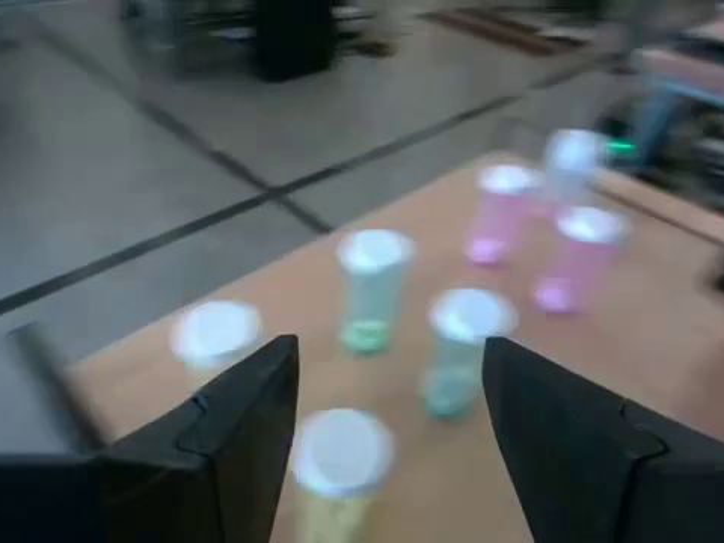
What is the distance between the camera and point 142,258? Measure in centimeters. 173.7 cm
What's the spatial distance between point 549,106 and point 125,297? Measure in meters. 2.748 m
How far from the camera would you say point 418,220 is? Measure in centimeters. 34.6 cm
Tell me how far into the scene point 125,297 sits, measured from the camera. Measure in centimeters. 158.9 cm
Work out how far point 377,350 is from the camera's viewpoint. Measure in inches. 10.0 in
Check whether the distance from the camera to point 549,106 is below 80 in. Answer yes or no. No
